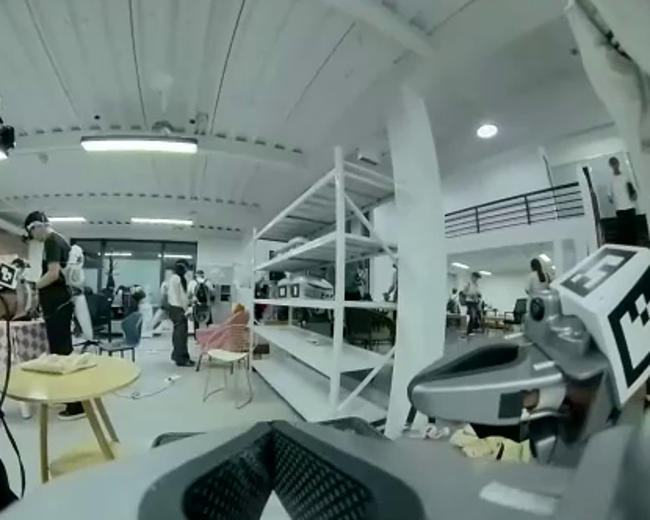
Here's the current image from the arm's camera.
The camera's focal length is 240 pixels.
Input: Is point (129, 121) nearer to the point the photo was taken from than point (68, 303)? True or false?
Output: false
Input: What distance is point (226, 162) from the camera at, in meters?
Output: 3.1 m
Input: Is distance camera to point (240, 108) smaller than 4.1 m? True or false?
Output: true
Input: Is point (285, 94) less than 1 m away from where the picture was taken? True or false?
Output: false
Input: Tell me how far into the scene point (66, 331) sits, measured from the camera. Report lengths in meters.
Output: 1.1 m
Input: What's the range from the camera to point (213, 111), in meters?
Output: 2.1 m
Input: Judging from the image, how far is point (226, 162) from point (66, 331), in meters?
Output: 2.8 m
